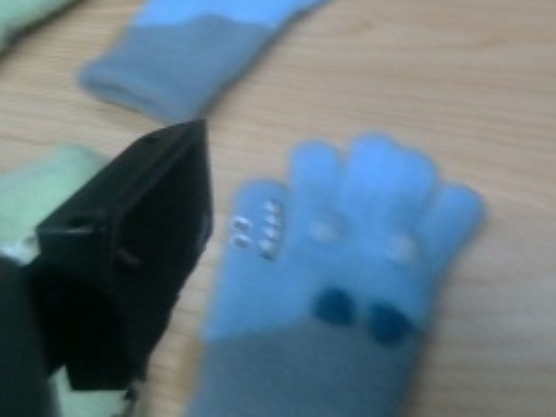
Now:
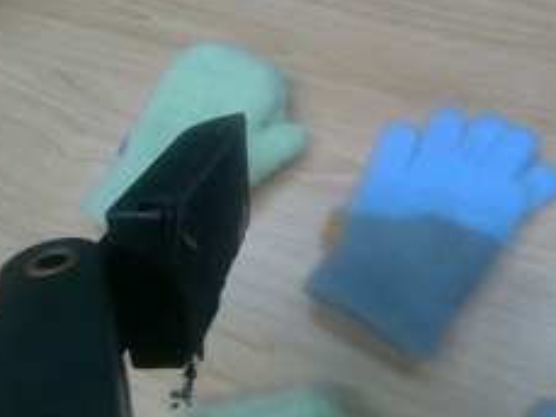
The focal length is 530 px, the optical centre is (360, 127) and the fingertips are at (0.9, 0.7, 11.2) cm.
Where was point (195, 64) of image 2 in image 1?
out of view
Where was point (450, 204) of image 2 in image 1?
[228, 6]
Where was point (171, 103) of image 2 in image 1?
out of view
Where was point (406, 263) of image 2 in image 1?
[178, 51]
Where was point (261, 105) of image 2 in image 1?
out of view
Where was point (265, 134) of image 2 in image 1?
out of view
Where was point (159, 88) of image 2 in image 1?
out of view
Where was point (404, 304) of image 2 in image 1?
[168, 77]
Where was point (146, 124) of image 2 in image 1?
out of view
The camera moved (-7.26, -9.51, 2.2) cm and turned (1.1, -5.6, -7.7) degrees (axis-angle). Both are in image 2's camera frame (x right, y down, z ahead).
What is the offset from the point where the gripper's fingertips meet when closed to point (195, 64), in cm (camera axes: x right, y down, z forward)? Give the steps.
Match in image 1: out of view, so can't triangulate
Estimated depth ≈ 27.9 cm
Right of the camera = (x − centre x) × depth ÷ focal length = (195 − 360) × 27.9 ÷ 530 = -8.7 cm
Down from the camera = (y − centre y) × depth ÷ focal length = (64 − 127) × 27.9 ÷ 530 = -3.3 cm
From the fingertips = (right, down, depth) − fingertips = (-8.7, -3.3, 27.9) − (0.9, 0.7, 11.2) = (-9.6, -4.0, 16.7) cm
Would the fingertips close on that exact spot? no
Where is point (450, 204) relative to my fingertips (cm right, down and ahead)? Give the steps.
Match in image 1: (228, 6)
Lens distortion: small
Without the rotation = (228, 6) rotated by (-1.1, 5.6, 7.7) degrees = (298, 6)
Disparity in y = 6 − 204 = -198 px
Pixels from centre = 6 − 127 = -121 px
Depth = (focal length × move down − pixels from centre × move ahead) ÷ disparity = (530 × (-9.51) − (-121) × 2.2) ÷ (-198) = (-5040.3 − (-266.2)) ÷ (-198) = -4774.1 ÷ (-198) = 24.1 cm
Right of the camera = (x − centre x) × depth ÷ focal length = (450 − 360) × 24.1 ÷ 530 = 4.1 cm
Down from the camera = (y − centre y) × depth ÷ focal length = (204 − 127) × 24.1 ÷ 530 = 3.5 cm
From the fingertips = (right, down, depth) − fingertips = (4.1, 3.5, 24.1) − (0.9, 0.7, 11.2) = (3.2, 2.8, 12.9) cm
Would the fingertips close on that exact spot? no
